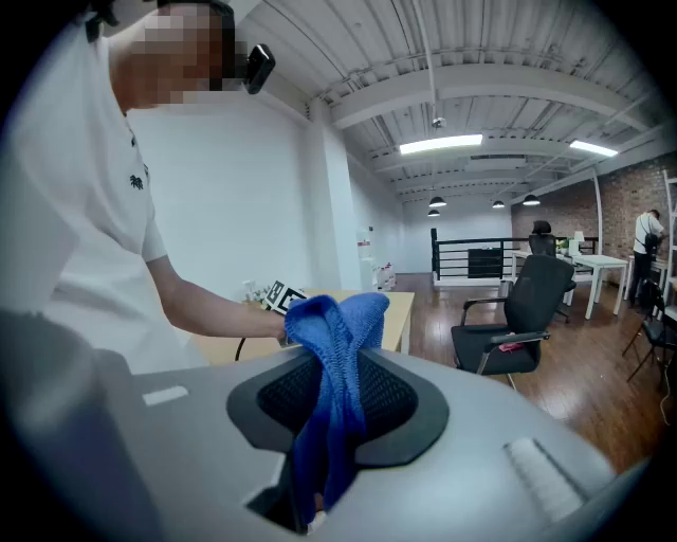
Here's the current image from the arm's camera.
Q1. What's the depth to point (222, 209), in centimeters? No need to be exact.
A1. approximately 88 centimeters

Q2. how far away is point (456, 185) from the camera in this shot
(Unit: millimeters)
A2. approximately 4365 millimeters

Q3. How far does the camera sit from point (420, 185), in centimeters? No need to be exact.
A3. approximately 431 centimeters

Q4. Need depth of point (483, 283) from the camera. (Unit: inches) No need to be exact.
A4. approximately 106 inches

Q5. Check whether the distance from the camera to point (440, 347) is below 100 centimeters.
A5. no

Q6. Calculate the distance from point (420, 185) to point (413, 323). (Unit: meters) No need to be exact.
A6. approximately 4.32 meters

